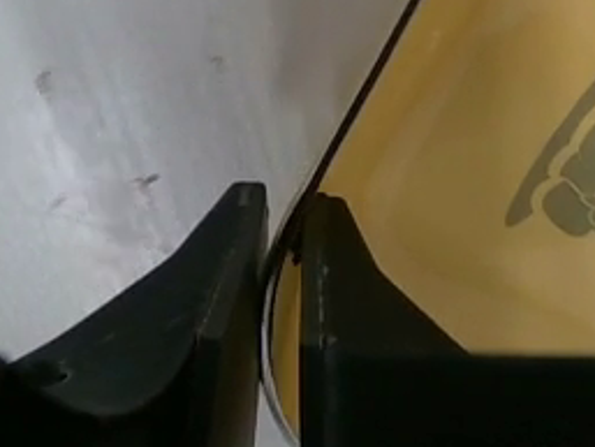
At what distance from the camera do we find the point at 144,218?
17.5 cm

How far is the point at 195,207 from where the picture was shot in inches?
6.81

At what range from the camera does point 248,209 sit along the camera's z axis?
0.430ft

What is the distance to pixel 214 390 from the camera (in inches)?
2.96

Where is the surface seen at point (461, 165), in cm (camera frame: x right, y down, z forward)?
(3.0, -1.1, 16.7)

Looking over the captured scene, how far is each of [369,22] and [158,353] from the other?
85 mm

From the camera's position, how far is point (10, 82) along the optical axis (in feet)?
0.520

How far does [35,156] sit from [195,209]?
31 mm

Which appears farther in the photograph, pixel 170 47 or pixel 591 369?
pixel 170 47

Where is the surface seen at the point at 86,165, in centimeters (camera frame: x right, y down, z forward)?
(-3.9, -1.1, 16.8)

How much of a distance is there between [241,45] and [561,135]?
60 mm

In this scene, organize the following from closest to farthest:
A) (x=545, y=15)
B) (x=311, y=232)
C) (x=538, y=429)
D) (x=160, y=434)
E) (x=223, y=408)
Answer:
(x=538, y=429), (x=160, y=434), (x=223, y=408), (x=311, y=232), (x=545, y=15)

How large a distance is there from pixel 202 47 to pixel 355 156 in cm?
3.4

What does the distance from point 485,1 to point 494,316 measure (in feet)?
0.218

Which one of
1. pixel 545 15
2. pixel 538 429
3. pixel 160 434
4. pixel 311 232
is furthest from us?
pixel 545 15

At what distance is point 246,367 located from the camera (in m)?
0.103

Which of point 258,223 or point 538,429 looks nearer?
point 538,429

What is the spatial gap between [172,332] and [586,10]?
97 millimetres

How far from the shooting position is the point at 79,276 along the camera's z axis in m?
0.184

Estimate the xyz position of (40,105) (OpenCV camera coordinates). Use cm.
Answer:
(-4.6, -2.1, 16.1)

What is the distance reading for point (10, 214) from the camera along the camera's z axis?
0.175m

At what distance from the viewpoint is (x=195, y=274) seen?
104mm
